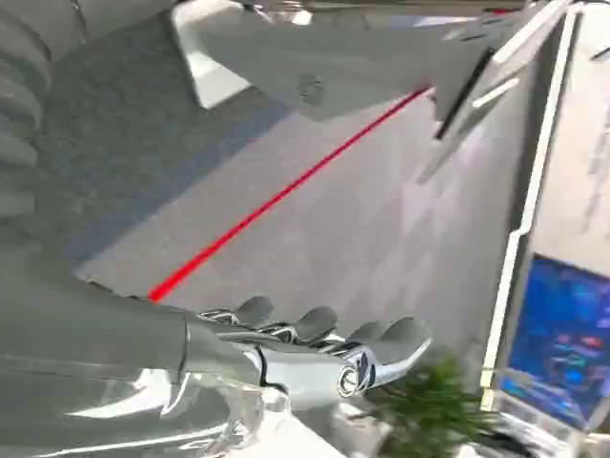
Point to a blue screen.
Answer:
[580, 338]

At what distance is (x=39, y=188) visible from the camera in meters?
1.25

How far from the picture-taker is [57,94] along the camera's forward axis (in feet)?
3.92

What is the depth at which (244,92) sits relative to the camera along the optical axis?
5.565 ft

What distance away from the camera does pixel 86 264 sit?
4.732 ft

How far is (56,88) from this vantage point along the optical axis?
1.19 m
